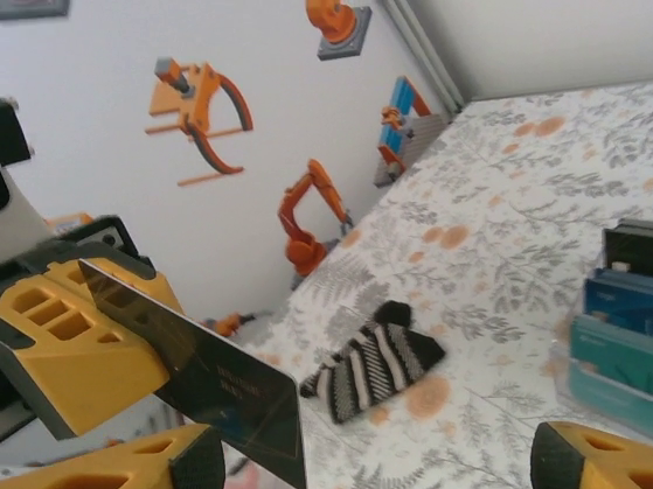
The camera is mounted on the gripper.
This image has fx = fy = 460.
Q1. is the thin dark rectangular credit card seen at (228, 385) left of the jaws
Options: Yes | No
A1. Yes

Q2. how far do the fingers have to go forward to get to the thin dark rectangular credit card seen at (228, 385)
Options: 0.7 centimeters | 1.5 centimeters | 3.3 centimeters
A2. 3.3 centimeters

